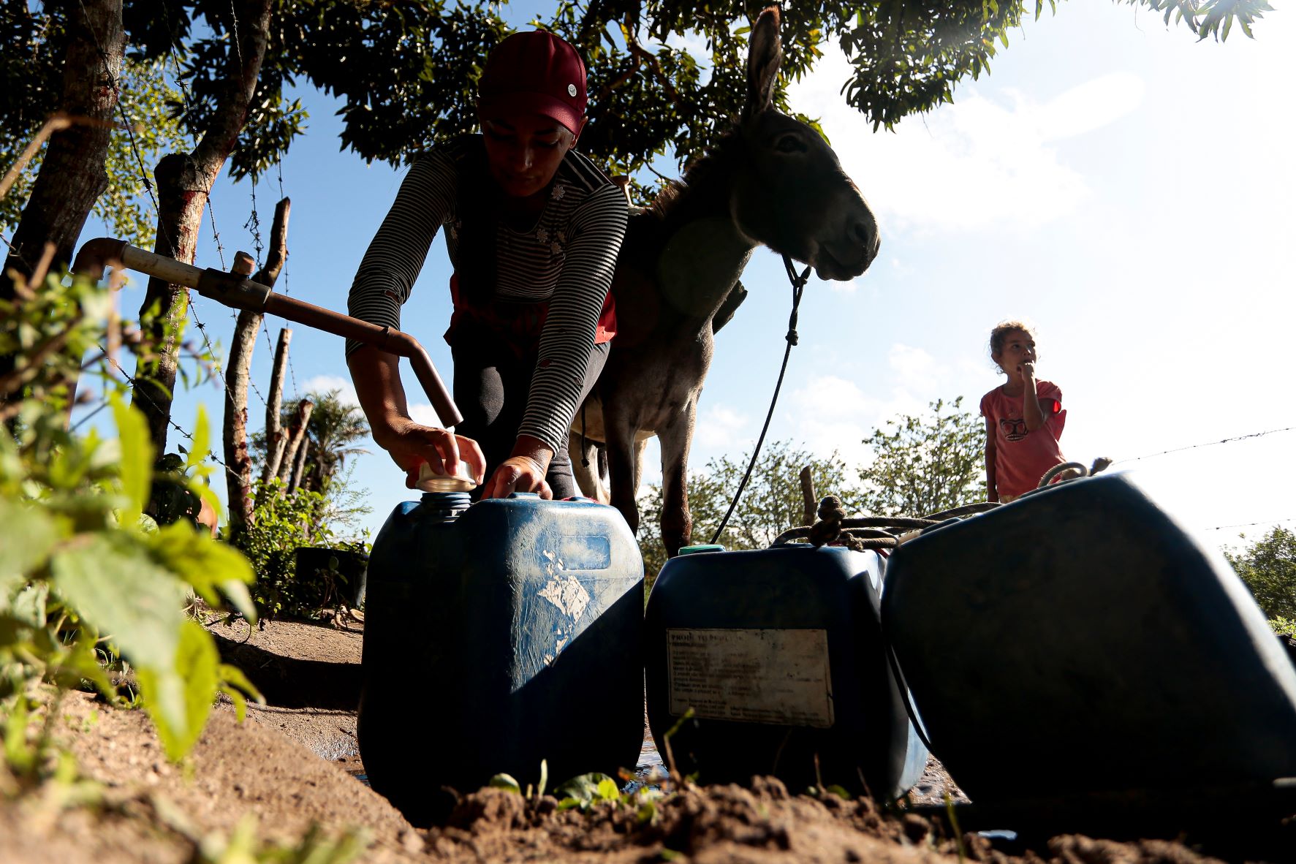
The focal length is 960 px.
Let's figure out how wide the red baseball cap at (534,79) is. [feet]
0.5

